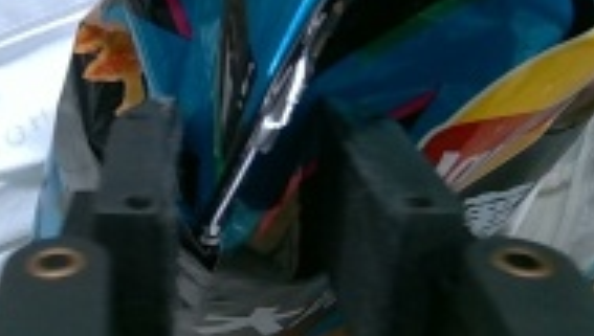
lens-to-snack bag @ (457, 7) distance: 10.4 centimeters
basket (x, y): not in view
